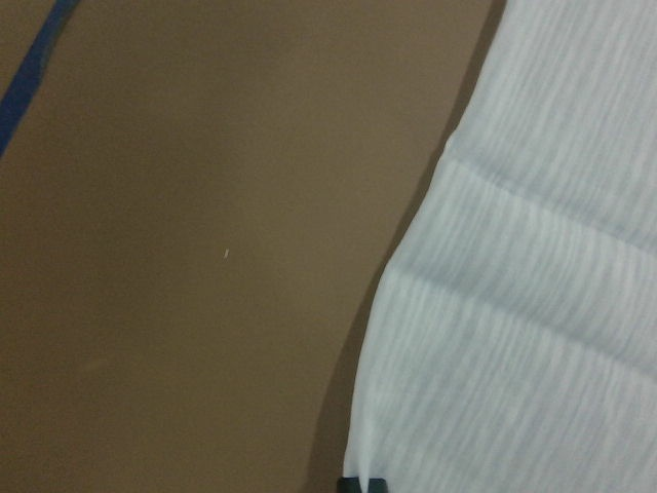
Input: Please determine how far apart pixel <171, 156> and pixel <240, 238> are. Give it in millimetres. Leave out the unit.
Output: 38
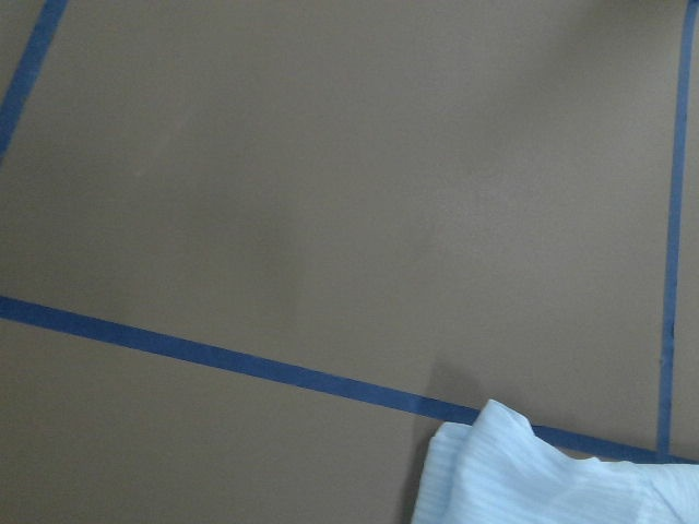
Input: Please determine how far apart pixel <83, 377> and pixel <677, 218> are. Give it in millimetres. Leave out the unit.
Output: 371
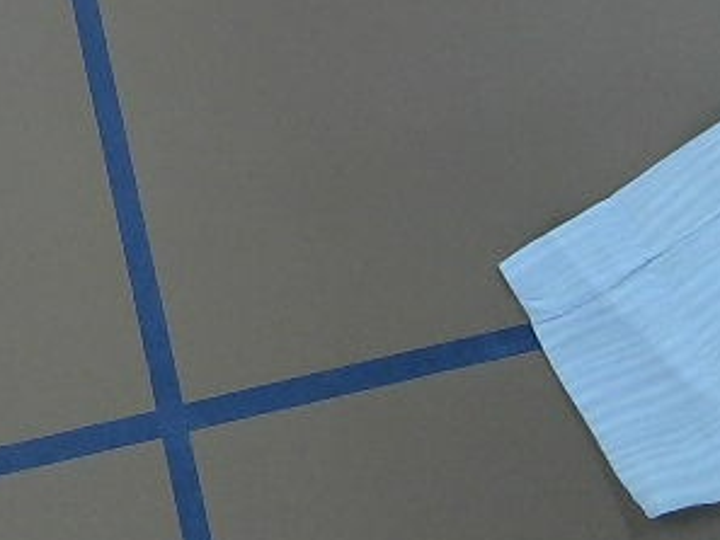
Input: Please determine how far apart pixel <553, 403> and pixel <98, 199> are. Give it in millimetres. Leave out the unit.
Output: 181
